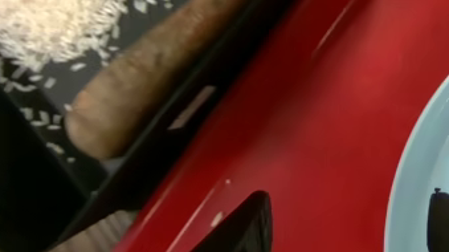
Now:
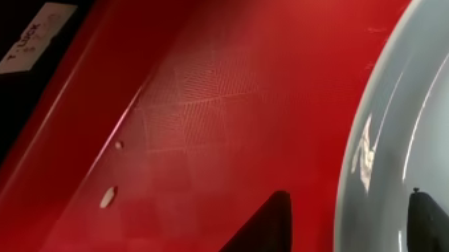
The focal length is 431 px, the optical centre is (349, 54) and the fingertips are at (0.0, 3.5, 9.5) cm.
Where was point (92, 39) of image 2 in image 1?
[224, 108]
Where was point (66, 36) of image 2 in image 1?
[208, 106]
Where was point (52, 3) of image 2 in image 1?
[209, 86]
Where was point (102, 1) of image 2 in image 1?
[236, 85]
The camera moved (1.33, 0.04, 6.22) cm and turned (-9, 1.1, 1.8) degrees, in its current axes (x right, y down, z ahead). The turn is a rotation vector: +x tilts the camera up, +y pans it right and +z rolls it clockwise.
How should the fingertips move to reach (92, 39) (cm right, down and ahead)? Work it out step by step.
Match in image 1: (224, 108)
Lens distortion: small
Corrected for the turn = (224, 108) rotated by (9, -1.1, -1.8) degrees = (217, 44)
Parallax in x = 217 - 92 = 125 px
Pixels from centre = 217 - 349 = -132 px
Depth = (focal length * move right - pixels from centre * move ahead) / parallax = (431 * 1.33 - (-132) * 6.22) / 125 = (573.23 - (-821.04)) / 125 = 1394.27 / 125 = 11.2 cm
Right of the camera = (x - centre x) * depth / focal length = (92 - 349) * 11.2 / 431 = -6.7 cm
Down from the camera = (y - centre y) * depth / focal length = (39 - 54) * 11.2 / 431 = -0.4 cm
From the fingertips = (right, down, depth) - fingertips = (-6.7, -0.4, 11.2) - (0.0, 3.5, 9.5) = (-6.7, -3.9, 1.7) cm
Between the fingers? no
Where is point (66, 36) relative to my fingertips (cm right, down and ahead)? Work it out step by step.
Match in image 1: (208, 106)
Lens distortion: small
Corrected for the turn = (208, 106) rotated by (9, -1.1, -1.8) degrees = (200, 43)
Parallax in x = 200 - 66 = 134 px
Pixels from centre = 200 - 349 = -149 px
Depth = (focal length * move right - pixels from centre * move ahead) / parallax = (431 * 1.33 - (-149) * 6.22) / 134 = (573.23 - (-926.78)) / 134 = 1500.01 / 134 = 11.2 cm
Right of the camera = (x - centre x) * depth / focal length = (66 - 349) * 11.2 / 431 = -7.4 cm
Down from the camera = (y - centre y) * depth / focal length = (36 - 54) * 11.2 / 431 = -0.5 cm
From the fingertips = (right, down, depth) - fingertips = (-7.4, -0.5, 11.2) - (0.0, 3.5, 9.5) = (-7.4, -4.0, 1.7) cm
Between the fingers? no
